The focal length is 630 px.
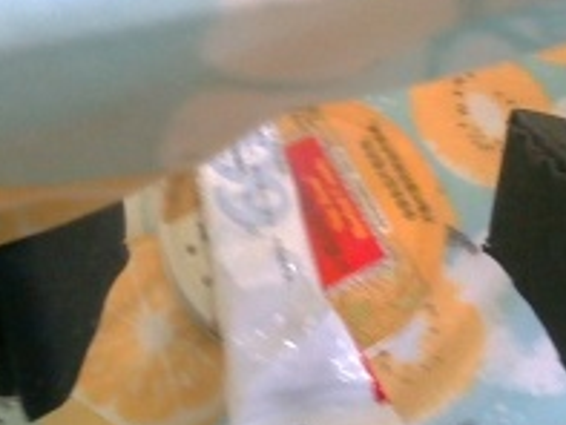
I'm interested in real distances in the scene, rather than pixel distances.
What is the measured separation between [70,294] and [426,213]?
3.72 inches

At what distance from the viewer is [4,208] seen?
0.073m

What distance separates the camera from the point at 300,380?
0.123 metres

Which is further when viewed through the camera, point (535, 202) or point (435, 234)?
point (435, 234)

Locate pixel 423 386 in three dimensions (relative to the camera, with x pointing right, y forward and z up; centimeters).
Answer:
(3.7, 16.4, -4.6)

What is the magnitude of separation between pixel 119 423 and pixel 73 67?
0.115 meters

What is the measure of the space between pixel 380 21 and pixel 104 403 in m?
0.120

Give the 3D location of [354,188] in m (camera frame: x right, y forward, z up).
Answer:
(0.018, 0.156, 0.006)

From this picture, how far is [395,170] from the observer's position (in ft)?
0.522

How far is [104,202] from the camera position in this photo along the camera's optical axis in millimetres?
80

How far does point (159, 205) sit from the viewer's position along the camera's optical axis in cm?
15.3

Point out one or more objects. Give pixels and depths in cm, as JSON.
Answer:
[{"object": "small red-and-white sachet", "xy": [311, 297], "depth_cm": 12.7}]

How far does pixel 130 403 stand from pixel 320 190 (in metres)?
0.070

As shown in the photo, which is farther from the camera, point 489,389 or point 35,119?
point 489,389

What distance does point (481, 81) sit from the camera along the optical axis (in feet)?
0.655

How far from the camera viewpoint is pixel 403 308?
0.149 meters

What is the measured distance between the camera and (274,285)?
127 millimetres

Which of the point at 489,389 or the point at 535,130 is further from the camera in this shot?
the point at 489,389
